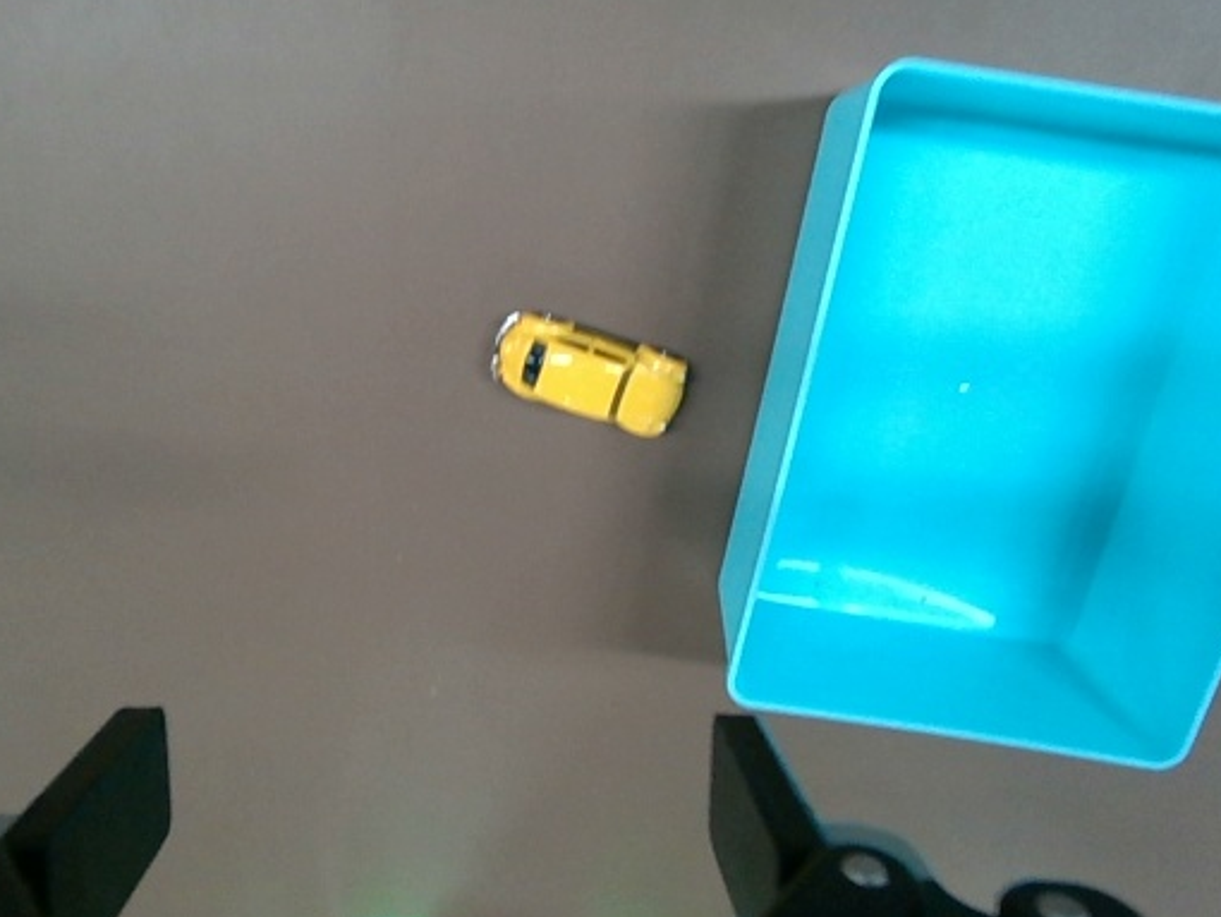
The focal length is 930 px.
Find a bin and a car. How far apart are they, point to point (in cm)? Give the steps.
Bin: at (776, 465), depth ≈ 41.0 cm
Car: at (590, 372), depth ≈ 49.2 cm
Difference across the image ≈ 8.7 cm
Depth difference = 49.2 − 41.0 = 8.2 cm
Straight-line distance = √(difference across the image² + depth difference²) = √(8.7² + 8.2²) = 12.0 cm
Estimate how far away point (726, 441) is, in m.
0.541
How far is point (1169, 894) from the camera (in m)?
0.614
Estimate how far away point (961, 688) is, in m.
0.511
